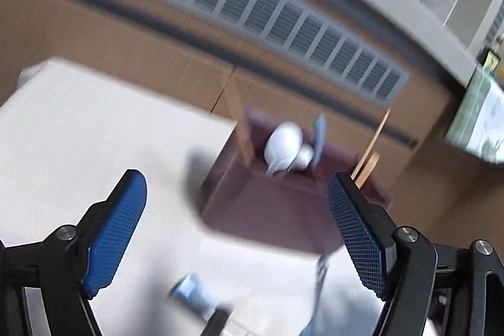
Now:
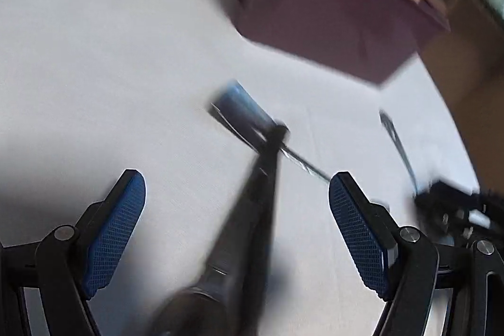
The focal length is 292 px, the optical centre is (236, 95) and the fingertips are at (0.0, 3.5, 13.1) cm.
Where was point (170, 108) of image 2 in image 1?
[140, 295]
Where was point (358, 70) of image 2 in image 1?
[305, 246]
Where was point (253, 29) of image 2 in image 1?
[213, 219]
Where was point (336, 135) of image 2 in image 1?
[273, 308]
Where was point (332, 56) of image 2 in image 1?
[279, 242]
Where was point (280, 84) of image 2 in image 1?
[230, 272]
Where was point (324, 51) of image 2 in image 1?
[271, 240]
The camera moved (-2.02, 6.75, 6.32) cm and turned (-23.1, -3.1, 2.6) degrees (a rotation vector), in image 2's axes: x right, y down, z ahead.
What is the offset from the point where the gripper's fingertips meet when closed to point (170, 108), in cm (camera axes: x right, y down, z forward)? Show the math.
Match in image 1: (140, 295)
Lens distortion: too large to triangulate
Depth ~ 16.8 cm
Right of the camera = (x - centre x) * depth / focal length = (170 - 236) * 16.8 / 292 = -3.8 cm
Down from the camera = (y - centre y) * depth / focal length = (108 - 95) * 16.8 / 292 = 0.7 cm
From the fingertips = (right, down, depth) - fingertips = (-3.8, 0.7, 16.8) - (0.0, 3.5, 13.1) = (-3.8, -2.8, 3.7) cm
Between the fingers? no
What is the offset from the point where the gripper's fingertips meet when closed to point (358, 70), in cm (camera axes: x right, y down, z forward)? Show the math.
Match in image 1: (305, 246)
Lens distortion: too large to triangulate
Depth ~ 26.3 cm
Right of the camera ~ 11.7 cm
Down from the camera ~ -2.4 cm
From the fingertips = (right, down, depth) - fingertips = (11.7, -2.4, 26.3) - (0.0, 3.5, 13.1) = (11.7, -5.9, 13.2) cm
Between the fingers? no
